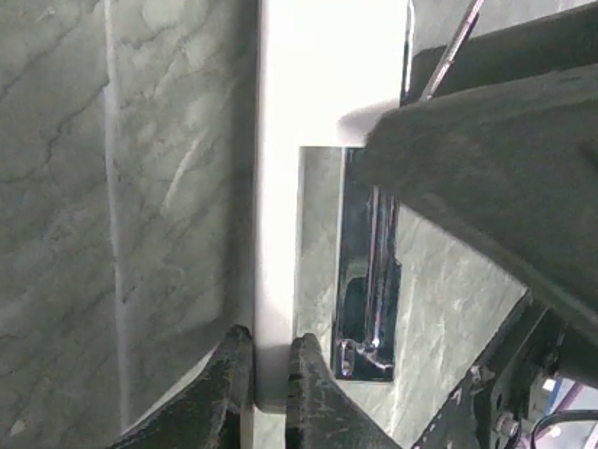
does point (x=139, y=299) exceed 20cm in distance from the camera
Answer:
no
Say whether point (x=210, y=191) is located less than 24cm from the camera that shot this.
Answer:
yes
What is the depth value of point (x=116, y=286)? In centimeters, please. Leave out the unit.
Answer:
12.6
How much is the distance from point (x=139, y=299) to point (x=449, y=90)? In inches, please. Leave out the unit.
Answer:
3.5
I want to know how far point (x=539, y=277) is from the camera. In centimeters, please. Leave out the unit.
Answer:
10.2
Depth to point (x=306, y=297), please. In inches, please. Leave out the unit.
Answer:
6.9
